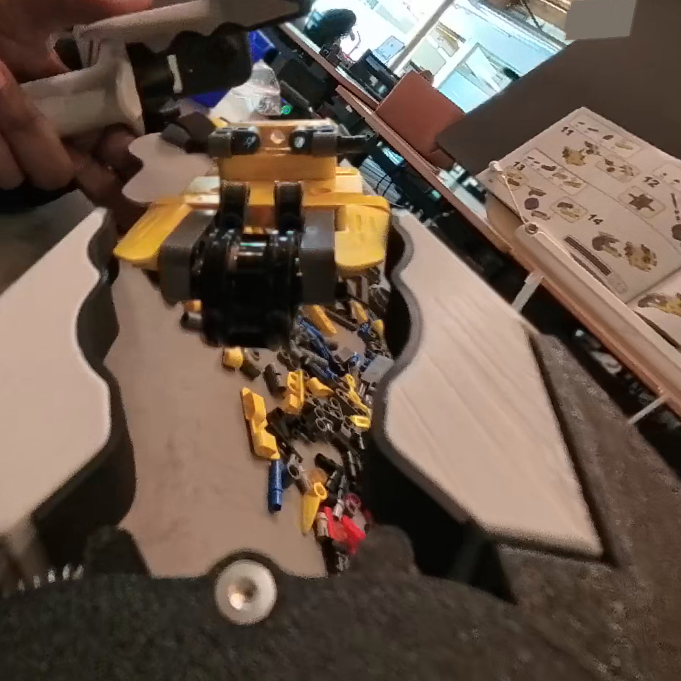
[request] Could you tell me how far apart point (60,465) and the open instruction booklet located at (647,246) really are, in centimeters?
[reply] about 52.5 cm
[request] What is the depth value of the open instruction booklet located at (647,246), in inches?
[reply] about 19.3 in
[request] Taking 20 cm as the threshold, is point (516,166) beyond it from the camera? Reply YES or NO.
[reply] YES
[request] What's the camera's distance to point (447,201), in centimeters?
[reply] about 211.5 cm
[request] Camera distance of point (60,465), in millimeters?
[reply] about 67 mm
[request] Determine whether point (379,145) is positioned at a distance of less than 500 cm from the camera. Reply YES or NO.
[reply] YES
